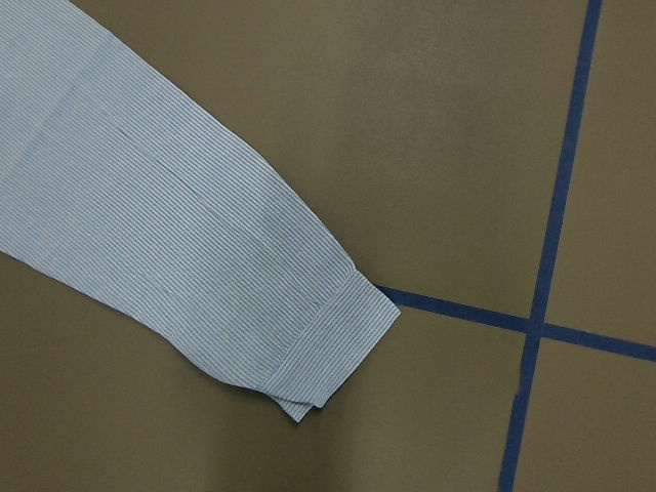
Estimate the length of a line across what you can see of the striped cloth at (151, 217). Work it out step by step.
Real size: about 15.6 cm
Edge pixels: (88, 295), (225, 127)
Apparent size = sqrt((225 - 88)^2 + (295 - 127)^2) = 217 px
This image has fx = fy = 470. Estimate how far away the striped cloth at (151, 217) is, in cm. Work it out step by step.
Depth = focal length * real size / apparent size = 470 * 15.6 / 217 = 33.8 cm
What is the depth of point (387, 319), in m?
0.327
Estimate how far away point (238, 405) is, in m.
0.329
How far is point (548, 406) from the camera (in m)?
0.317
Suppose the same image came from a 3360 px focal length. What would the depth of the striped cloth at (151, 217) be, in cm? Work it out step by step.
Depth = focal length * real size / apparent size = 3360 * 15.6 / 217 = 241.5 cm
